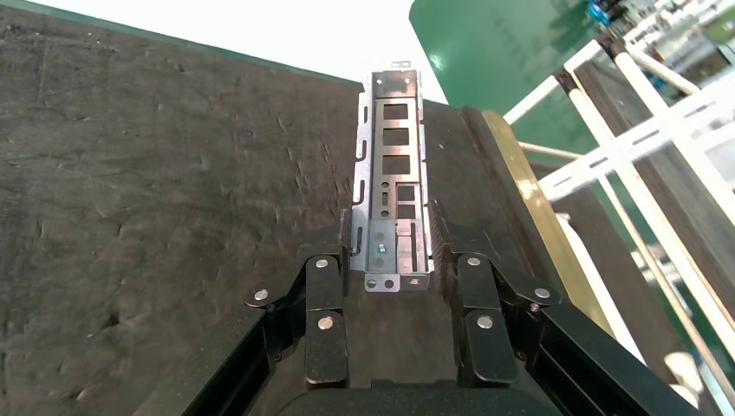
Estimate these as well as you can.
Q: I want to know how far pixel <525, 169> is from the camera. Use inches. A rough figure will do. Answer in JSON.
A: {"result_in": 14}
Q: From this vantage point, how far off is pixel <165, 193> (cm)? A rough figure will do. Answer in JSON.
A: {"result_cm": 18}
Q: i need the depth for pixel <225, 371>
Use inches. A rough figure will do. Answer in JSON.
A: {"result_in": 3}
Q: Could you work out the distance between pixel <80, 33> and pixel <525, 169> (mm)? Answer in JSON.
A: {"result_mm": 349}
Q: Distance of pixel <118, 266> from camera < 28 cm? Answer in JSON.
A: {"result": true}
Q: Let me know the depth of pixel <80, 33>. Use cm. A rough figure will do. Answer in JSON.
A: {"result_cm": 19}
